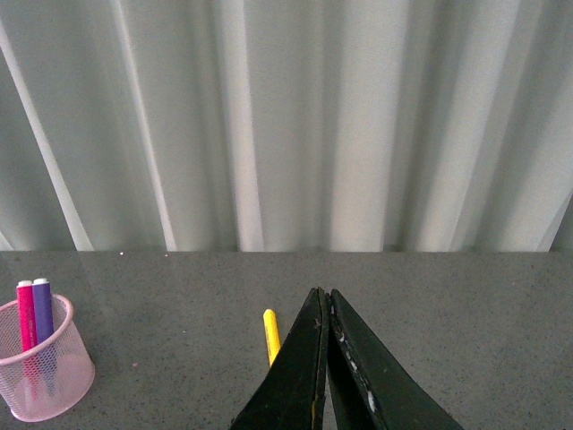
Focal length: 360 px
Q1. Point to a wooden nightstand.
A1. Not visible

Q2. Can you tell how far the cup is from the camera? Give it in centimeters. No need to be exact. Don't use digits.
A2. Thirty-four centimetres

